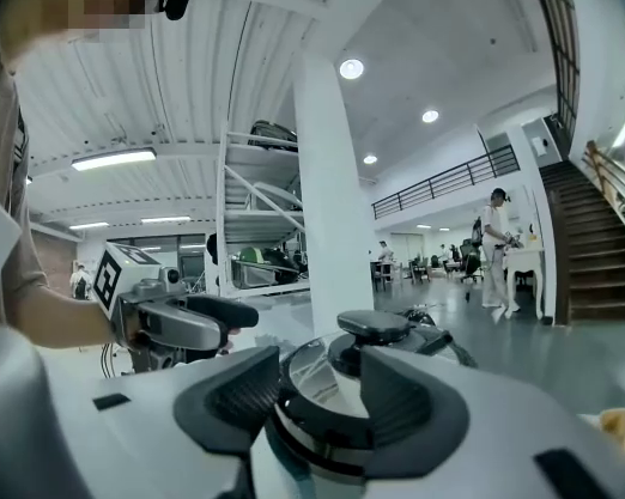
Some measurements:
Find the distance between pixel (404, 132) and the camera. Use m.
~5.292 m
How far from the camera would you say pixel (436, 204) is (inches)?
~210.8 in
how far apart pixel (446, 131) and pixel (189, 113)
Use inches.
~289.5 in
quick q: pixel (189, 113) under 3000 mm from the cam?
Yes
